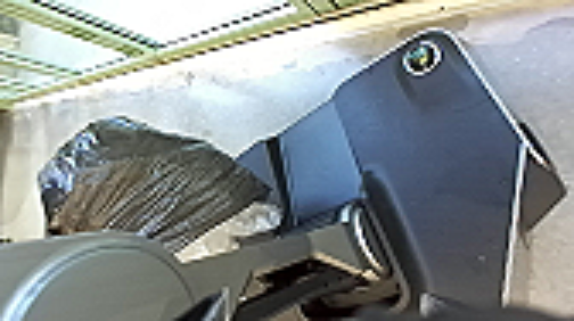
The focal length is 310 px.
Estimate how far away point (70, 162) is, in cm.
44.8
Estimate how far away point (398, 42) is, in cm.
78.3
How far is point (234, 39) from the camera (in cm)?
115.3
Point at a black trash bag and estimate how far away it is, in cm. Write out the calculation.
Location: (134, 179)
Edges: (47, 169), (260, 200)
Apparent span = √((260 − 47)² + (200 − 169)²) = 215 px
Physical span ≈ 32.0 cm
Depth = focal length × physical span ÷ apparent span = 310 × 32.0 ÷ 215 = 46.1 cm
